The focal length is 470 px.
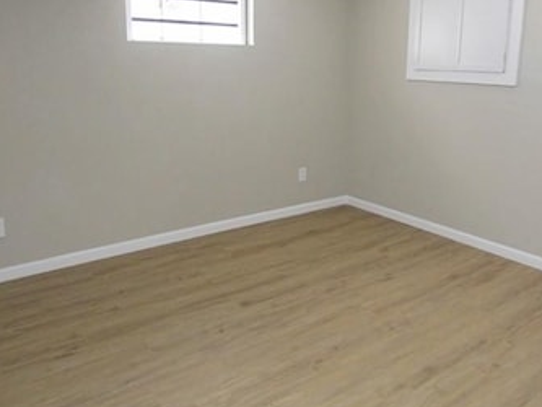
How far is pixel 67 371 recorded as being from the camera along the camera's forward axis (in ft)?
8.18

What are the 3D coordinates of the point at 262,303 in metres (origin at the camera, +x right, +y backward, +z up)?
(-0.03, -3.05, -0.61)

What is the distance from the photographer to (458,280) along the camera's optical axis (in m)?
3.23

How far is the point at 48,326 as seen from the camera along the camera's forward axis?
2.90m

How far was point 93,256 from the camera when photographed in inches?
148

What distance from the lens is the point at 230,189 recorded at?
4280 millimetres

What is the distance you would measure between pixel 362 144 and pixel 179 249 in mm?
2090

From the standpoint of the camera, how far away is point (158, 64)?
3.66m

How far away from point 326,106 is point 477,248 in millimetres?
1990

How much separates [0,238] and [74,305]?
2.48 feet

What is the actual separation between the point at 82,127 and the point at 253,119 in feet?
4.58

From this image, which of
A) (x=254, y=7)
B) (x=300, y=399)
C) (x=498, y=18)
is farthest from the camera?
(x=254, y=7)

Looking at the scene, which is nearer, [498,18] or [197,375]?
[197,375]

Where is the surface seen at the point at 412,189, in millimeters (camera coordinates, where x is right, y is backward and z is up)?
(1341, -4284, 134)

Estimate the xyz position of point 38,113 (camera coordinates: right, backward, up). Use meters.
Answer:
(-1.53, -3.32, 0.62)

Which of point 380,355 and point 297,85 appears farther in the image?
point 297,85

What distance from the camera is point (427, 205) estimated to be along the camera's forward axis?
4.18 metres

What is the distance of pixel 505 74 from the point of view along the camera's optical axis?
3.32m

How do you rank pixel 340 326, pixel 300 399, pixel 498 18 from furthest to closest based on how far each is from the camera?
pixel 498 18
pixel 340 326
pixel 300 399

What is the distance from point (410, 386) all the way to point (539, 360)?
73cm

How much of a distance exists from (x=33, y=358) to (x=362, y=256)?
7.23 ft

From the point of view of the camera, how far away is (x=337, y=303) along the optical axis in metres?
3.00

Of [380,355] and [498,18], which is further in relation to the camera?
[498,18]
